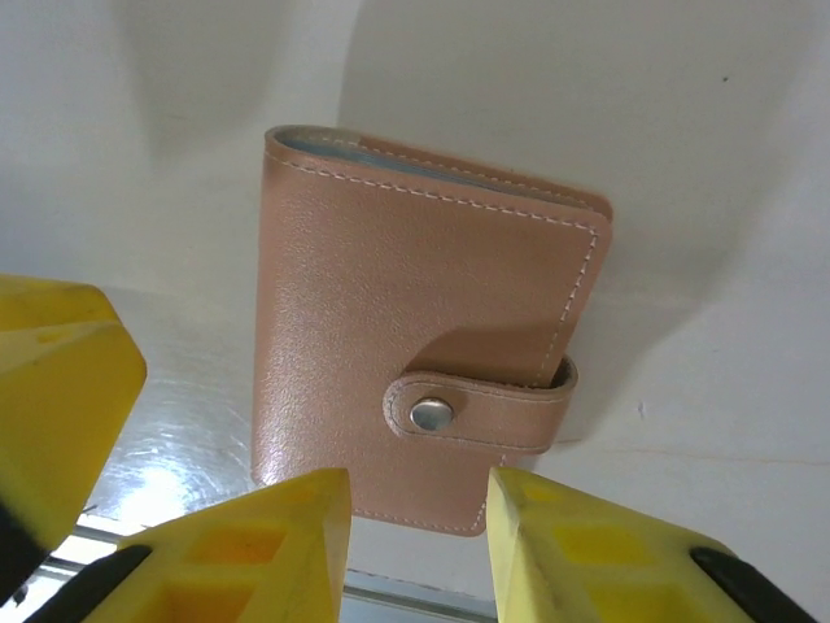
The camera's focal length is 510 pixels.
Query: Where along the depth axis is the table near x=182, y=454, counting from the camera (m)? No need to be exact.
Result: roughly 0.19 m
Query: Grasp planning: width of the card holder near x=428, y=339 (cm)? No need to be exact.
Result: roughly 8 cm
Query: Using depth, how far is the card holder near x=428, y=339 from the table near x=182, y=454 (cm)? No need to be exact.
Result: roughly 12 cm
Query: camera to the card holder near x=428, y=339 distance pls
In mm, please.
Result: roughly 115 mm
